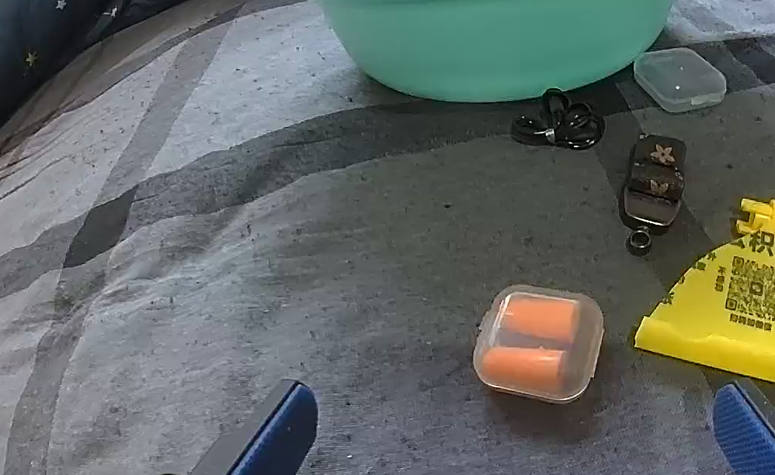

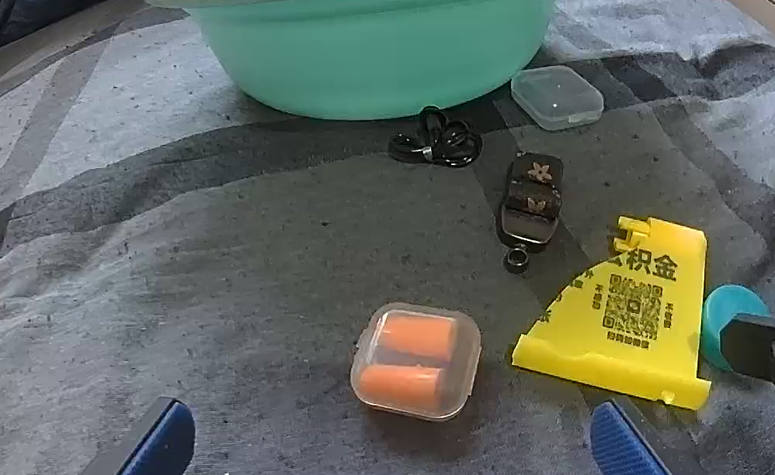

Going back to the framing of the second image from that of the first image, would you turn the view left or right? Right.
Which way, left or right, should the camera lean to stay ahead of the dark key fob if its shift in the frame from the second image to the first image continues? Right.
